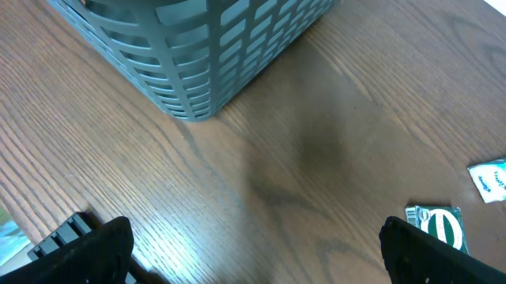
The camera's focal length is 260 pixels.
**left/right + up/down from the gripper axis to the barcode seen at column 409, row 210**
right: 8.1 in, down: 6.2 in

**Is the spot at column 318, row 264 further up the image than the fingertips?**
nope

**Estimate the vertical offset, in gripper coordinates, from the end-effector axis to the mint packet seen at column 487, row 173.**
down: 4.9 in

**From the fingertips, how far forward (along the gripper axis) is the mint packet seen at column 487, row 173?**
9.1 in

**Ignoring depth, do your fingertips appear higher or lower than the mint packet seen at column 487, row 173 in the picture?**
lower

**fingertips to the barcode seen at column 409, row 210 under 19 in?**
yep

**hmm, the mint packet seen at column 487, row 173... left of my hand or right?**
right

